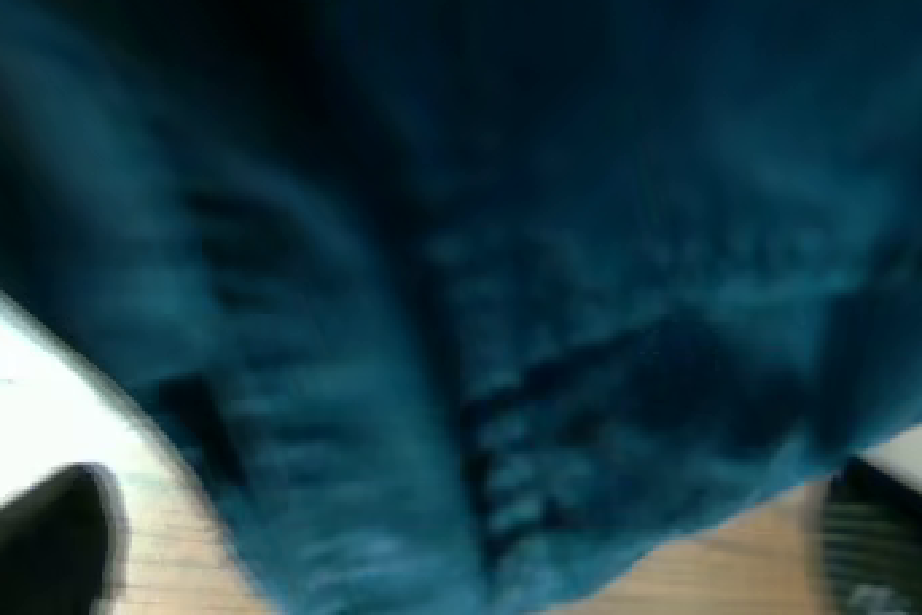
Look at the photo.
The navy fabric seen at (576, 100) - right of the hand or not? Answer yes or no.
Yes.
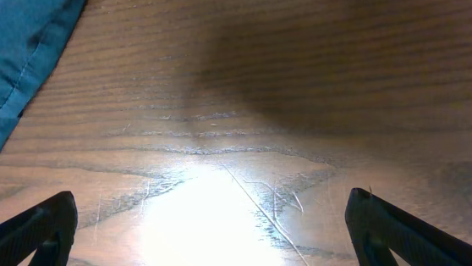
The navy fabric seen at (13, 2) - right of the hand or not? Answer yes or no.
No.
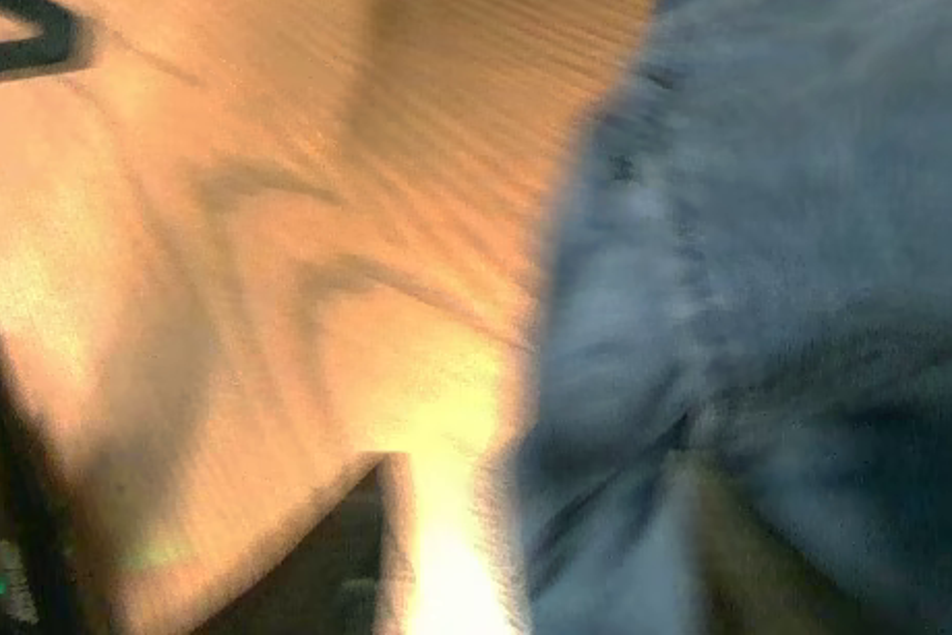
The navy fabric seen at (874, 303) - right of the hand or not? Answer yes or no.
Yes.
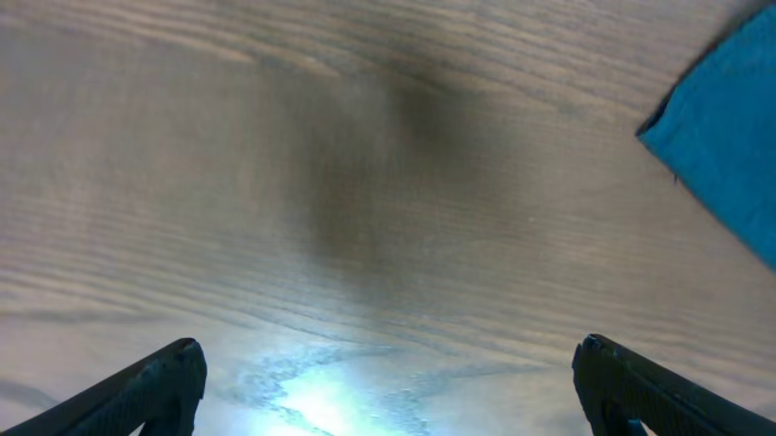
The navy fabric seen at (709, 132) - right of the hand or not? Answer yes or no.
Yes.
